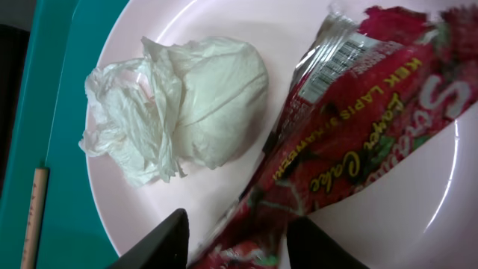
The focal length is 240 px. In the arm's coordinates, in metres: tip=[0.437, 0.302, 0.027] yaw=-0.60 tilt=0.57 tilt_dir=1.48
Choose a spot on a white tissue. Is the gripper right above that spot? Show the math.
White tissue: pixel (180, 116)
Going straight down, the gripper lands at: (236, 222)
Gap right in the picture ≈ -0.025 m
Gap up in the picture ≈ 0.044 m
Picture right, in the arm's axes = (cos(yaw), sin(yaw)) = (cos(-0.60), sin(-0.60)) = (0.825, -0.565)
Picture up, in the arm's axes = (-sin(yaw), cos(yaw)) = (0.565, 0.825)
Move = gap right * picture right + gap up * picture up = -0.025 * (0.825, -0.565) + 0.044 * (0.565, 0.825) = (0.004, 0.050) m
New position = tip + move = (0.437, 0.302) + (0.004, 0.050) = (0.441, 0.352) m
Length of the move = sqrt(0.004^2 + 0.050^2) = 0.050 m
Lined up (within 0.02 m)? 0.050 >= 0.02, so no
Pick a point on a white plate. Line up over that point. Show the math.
White plate: pixel (402, 227)
Going straight down, the gripper lands at: (236, 222)
Gap right in the picture ≈ 0.062 m
Gap up in the picture ≈ -0.001 m
Picture right, in the arm's axes = (cos(yaw), sin(yaw)) = (cos(-0.60), sin(-0.60)) = (0.825, -0.565)
Picture up, in the arm's axes = (-sin(yaw), cos(yaw)) = (0.565, 0.825)
Move = gap right * picture right + gap up * picture up = 0.062 * (0.825, -0.565) + (-0.001) * (0.565, 0.825) = (0.051, -0.036) m
New position = tip + move = (0.437, 0.302) + (0.051, -0.036) = (0.488, 0.266) m
Length of the move = sqrt(0.051^2 + (-0.036)^2) = 0.062 m
Already lined up (within 0.02 m)? 0.062 >= 0.02, so no
